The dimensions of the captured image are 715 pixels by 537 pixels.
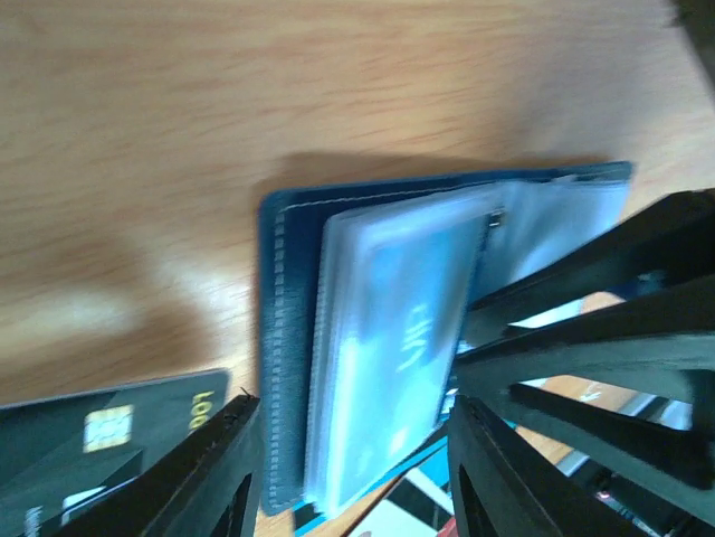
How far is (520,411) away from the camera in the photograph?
12.4cm

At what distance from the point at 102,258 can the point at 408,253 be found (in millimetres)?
63

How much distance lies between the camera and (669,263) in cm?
12.3

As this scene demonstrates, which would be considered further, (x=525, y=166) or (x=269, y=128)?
(x=525, y=166)

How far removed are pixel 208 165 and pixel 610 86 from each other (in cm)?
14.2

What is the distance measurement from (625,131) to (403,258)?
128mm

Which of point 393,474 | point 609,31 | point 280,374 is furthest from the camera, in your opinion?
point 393,474

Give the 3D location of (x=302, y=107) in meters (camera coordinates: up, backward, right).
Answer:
(0.032, -0.088, -0.010)

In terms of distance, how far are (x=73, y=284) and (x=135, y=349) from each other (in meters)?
0.020

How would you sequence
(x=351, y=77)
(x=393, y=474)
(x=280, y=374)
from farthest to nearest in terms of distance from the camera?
(x=393, y=474) > (x=280, y=374) > (x=351, y=77)

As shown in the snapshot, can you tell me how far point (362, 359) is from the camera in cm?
10.8

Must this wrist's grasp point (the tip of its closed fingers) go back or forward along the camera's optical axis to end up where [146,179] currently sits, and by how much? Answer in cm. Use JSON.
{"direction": "back", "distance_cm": 1.8}

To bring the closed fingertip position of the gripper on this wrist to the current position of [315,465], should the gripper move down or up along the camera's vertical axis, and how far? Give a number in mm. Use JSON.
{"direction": "down", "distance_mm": 24}

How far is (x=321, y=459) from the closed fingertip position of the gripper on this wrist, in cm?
3.6

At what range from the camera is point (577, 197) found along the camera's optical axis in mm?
154

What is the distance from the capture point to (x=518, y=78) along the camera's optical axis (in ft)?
0.399

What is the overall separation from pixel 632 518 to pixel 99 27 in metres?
0.535

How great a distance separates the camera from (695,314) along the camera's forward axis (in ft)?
0.297

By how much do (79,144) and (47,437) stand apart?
6.0cm

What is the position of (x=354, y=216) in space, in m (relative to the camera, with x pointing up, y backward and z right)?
(0.011, -0.096, 0.000)

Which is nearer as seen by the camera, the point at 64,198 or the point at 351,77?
the point at 64,198

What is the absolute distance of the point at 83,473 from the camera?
0.096 metres

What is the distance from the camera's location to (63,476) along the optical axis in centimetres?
9.3

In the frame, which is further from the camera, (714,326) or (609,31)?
(609,31)

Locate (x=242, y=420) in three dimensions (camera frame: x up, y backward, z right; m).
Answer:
(-0.030, -0.085, -0.022)

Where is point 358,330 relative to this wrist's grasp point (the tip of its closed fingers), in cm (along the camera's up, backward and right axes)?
(1.9, -0.7, 0.0)

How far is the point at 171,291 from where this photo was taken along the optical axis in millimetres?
90
